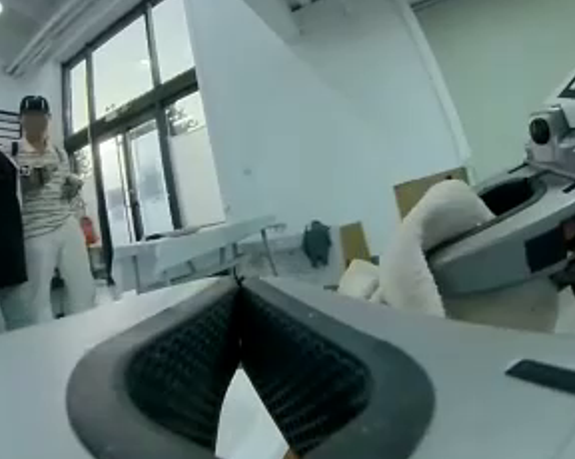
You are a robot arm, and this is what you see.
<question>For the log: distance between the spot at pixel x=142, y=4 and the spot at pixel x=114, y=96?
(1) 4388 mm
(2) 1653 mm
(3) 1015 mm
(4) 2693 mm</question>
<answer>2</answer>
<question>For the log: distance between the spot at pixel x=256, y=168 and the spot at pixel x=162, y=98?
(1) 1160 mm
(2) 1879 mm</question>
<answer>2</answer>
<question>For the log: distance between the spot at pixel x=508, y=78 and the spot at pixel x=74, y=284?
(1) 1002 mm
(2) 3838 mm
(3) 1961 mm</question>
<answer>2</answer>
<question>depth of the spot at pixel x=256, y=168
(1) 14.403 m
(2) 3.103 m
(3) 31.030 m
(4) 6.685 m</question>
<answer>2</answer>
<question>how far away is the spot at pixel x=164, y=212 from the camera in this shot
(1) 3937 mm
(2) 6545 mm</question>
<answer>1</answer>
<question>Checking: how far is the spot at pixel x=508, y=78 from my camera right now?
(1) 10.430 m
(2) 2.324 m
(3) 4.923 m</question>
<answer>2</answer>
